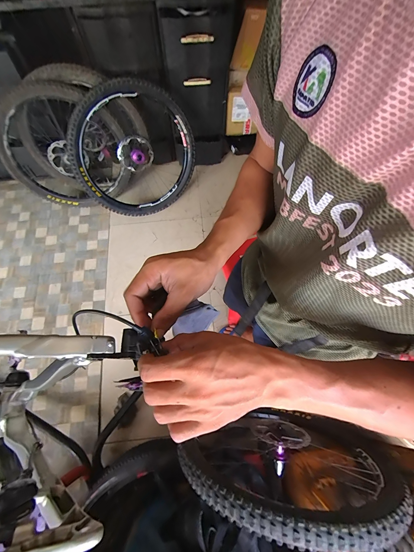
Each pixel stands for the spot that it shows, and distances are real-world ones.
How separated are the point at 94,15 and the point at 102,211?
904 millimetres

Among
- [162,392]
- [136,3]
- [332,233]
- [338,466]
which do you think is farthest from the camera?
[136,3]

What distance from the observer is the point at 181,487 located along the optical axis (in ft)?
2.696

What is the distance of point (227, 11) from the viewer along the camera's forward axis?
1.005m

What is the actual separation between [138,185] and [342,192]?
5.194 ft

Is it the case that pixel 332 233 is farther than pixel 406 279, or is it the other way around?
pixel 332 233

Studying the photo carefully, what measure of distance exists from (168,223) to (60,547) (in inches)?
56.97

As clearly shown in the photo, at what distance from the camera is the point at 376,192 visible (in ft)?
0.645

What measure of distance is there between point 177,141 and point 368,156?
1.594 meters

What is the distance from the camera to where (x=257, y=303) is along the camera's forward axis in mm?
502

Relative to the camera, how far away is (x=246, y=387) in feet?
0.787

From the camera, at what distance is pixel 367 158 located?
0.186 meters

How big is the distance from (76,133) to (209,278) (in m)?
1.250

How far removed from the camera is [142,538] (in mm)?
710

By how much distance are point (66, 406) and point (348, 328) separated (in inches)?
50.29

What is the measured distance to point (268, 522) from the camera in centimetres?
53.6

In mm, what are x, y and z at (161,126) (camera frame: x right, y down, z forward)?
(-257, -839, 1359)

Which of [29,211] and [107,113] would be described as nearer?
[107,113]

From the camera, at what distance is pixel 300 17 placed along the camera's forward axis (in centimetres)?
20.0

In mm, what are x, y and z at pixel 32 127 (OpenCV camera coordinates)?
(-911, -776, 1253)

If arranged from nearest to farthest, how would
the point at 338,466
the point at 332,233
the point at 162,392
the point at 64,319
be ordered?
the point at 162,392, the point at 332,233, the point at 338,466, the point at 64,319

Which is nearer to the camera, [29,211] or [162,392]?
[162,392]

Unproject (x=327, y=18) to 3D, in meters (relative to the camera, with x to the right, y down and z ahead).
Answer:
(0.090, -0.194, 0.184)
